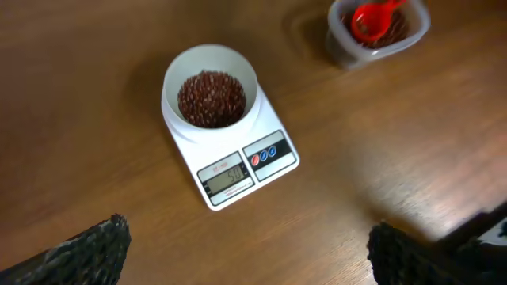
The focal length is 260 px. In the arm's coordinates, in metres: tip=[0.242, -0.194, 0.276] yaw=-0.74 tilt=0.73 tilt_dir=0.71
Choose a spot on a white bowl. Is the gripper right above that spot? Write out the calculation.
White bowl: at (214, 58)
Spot straight below the gripper: (231, 219)
Error right in the picture ≈ -0.033 m
Error up in the picture ≈ 0.216 m
Picture right, in the arm's axes = (cos(yaw), sin(yaw)) = (cos(-0.74), sin(-0.74)) = (0.738, -0.674)
Picture up, in the arm's axes = (-sin(yaw), cos(yaw)) = (0.674, 0.738)
Move = error right × picture right + error up × picture up = -0.033 × (0.738, -0.674) + 0.216 × (0.674, 0.738) = (0.121, 0.182) m
Goal = tip + move = (0.242, -0.194) + (0.121, 0.182) = (0.363, -0.012) m
Length of the move = √(0.121² + 0.182²) = 0.219 m
Lined up (within 0.02 m)? 0.219 ≥ 0.02, so no
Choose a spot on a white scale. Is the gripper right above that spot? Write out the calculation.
White scale: at (234, 165)
Spot straight below the gripper: (231, 219)
Error right in the picture ≈ 0.002 m
Error up in the picture ≈ 0.075 m
Picture right, in the arm's axes = (cos(yaw), sin(yaw)) = (cos(-0.74), sin(-0.74)) = (0.738, -0.674)
Picture up, in the arm's axes = (-sin(yaw), cos(yaw)) = (0.674, 0.738)
Move = error right × picture right + error up × picture up = 0.002 × (0.738, -0.674) + 0.075 × (0.674, 0.738) = (0.052, 0.054) m
Goal = tip + move = (0.242, -0.194) + (0.052, 0.054) = (0.294, -0.140) m
Length of the move = √(0.052² + 0.054²) = 0.075 m
Lined up (within 0.02 m)? 0.075 ≥ 0.02, so no
